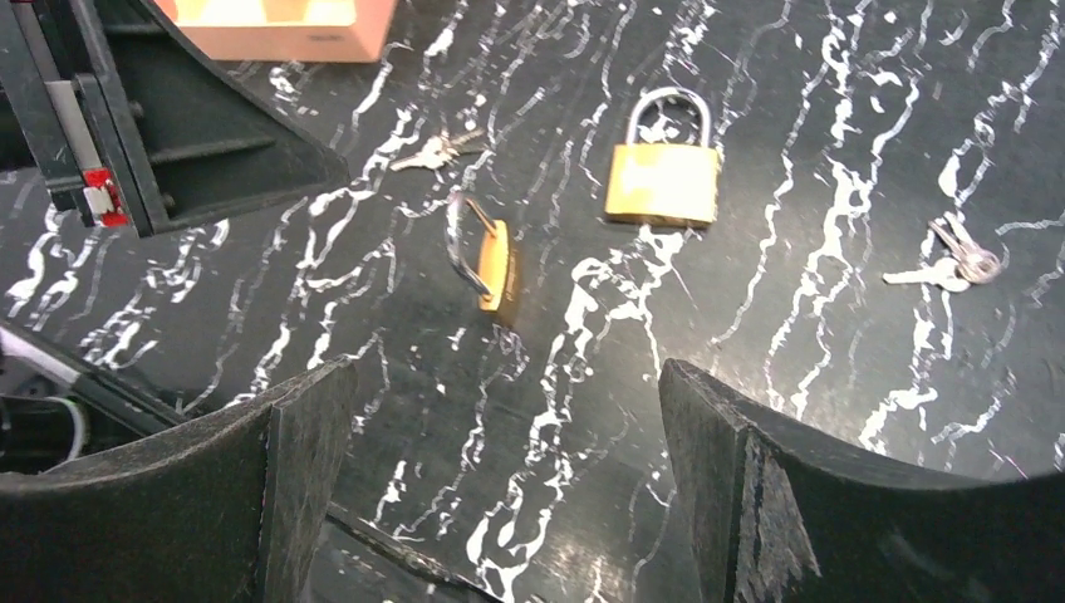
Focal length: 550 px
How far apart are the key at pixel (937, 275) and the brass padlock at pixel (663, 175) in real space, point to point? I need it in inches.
6.7in
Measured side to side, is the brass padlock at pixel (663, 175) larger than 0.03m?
yes
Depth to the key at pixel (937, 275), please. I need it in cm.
31.4cm
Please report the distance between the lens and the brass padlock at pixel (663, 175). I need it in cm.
35.0cm
